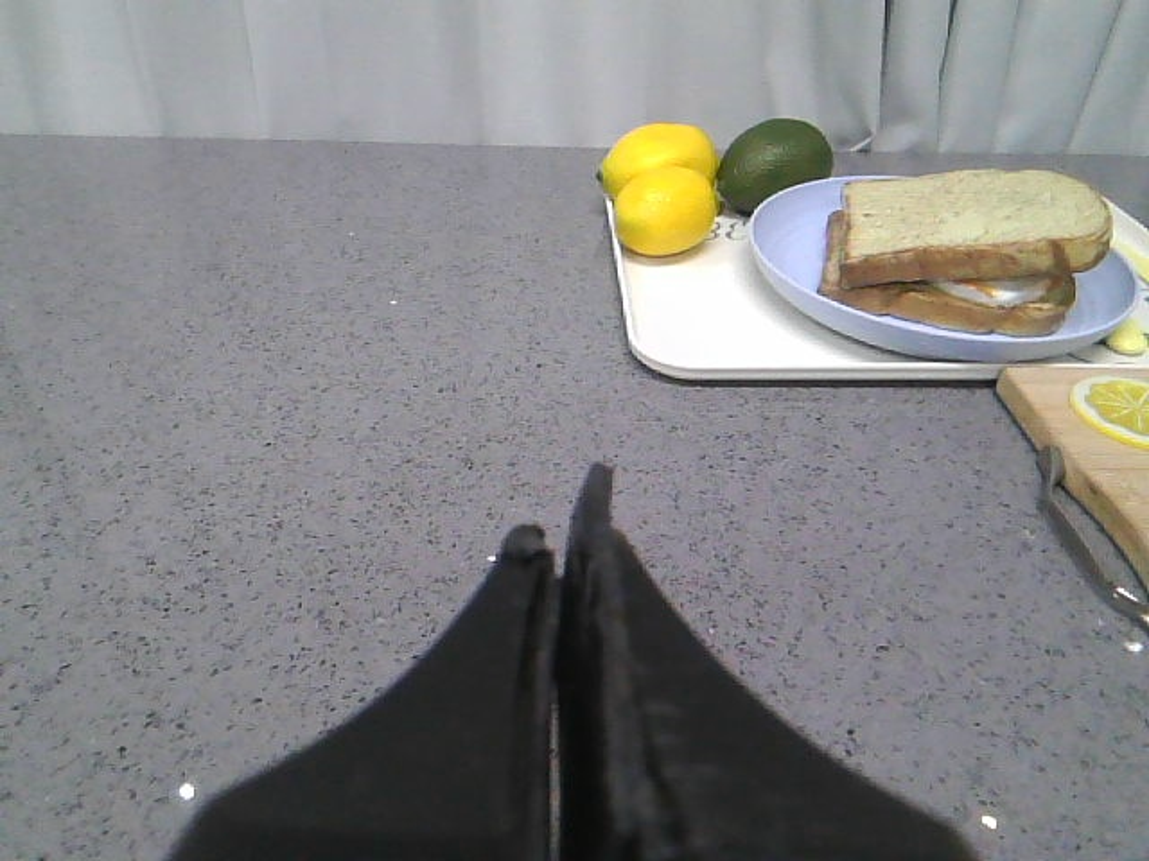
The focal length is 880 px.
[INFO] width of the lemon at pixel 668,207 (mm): 67
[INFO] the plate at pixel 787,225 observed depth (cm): 61
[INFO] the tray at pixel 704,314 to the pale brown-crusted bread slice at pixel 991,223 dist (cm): 17
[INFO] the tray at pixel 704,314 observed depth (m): 0.53
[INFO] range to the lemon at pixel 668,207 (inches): 22
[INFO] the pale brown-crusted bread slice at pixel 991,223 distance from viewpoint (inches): 20
